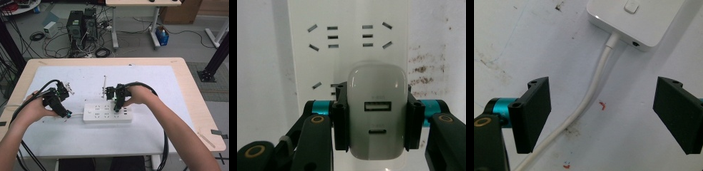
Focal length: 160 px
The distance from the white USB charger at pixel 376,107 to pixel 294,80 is 9.7 centimetres.
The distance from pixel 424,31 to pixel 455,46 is 3.3 centimetres.
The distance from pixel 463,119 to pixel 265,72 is 20.1 centimetres.
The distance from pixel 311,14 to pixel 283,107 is 9.3 centimetres.
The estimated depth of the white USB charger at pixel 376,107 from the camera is 8.3 centimetres.
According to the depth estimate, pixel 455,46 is 14.1 centimetres from the camera.
